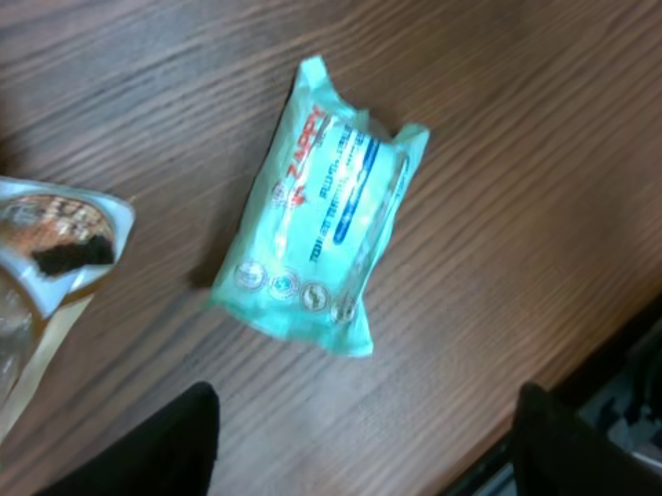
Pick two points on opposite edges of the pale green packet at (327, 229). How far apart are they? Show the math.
Real size: about 10.8 cm
Edges: (284, 338), (370, 121)
Size in the image = sqrt((370 - 284)^2 + (338 - 121)^2) = 233 px
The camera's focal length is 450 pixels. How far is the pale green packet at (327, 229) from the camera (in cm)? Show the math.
Distance = focal length * real size / size in the image = 450 * 10.8 / 233 = 20.9 cm
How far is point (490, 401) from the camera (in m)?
0.298
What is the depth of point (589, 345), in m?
0.326
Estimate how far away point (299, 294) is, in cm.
20.4
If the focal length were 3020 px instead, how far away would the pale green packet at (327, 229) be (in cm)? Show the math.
Distance = focal length * real size / size in the image = 3020 * 10.8 / 233 = 140.0 cm
